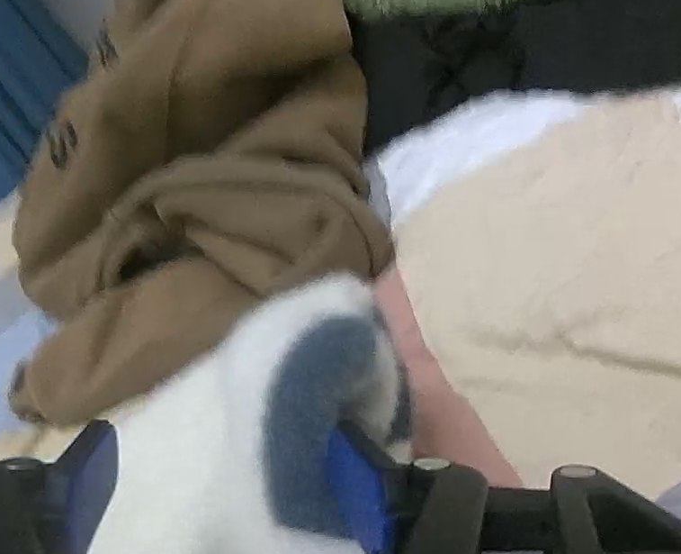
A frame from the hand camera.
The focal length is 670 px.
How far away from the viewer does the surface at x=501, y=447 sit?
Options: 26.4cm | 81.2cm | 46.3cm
26.4cm
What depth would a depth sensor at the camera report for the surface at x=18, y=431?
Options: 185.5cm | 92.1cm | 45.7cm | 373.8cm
45.7cm
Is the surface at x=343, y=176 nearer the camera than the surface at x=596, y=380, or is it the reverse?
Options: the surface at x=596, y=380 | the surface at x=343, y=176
the surface at x=596, y=380
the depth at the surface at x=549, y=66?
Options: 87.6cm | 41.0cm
41.0cm
